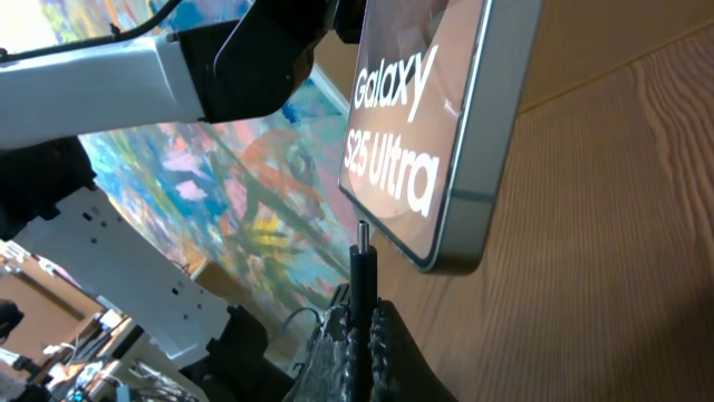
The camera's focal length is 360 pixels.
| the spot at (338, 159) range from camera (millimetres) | 955 |
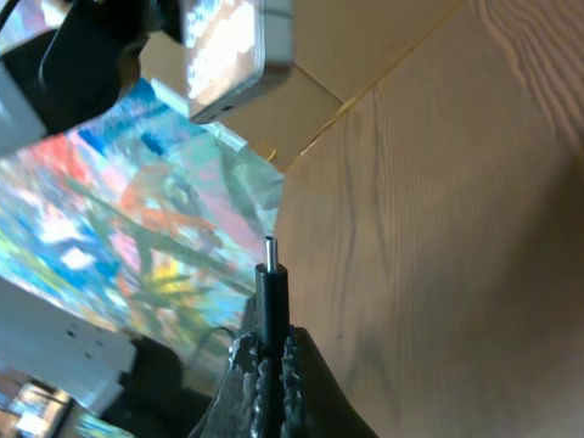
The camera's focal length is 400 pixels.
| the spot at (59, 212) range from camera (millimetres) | 1115 |
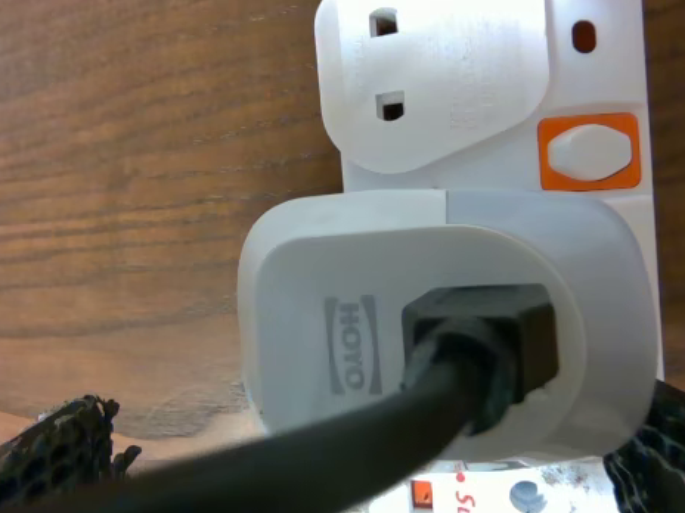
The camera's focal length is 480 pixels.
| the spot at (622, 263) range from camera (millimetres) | 70 |
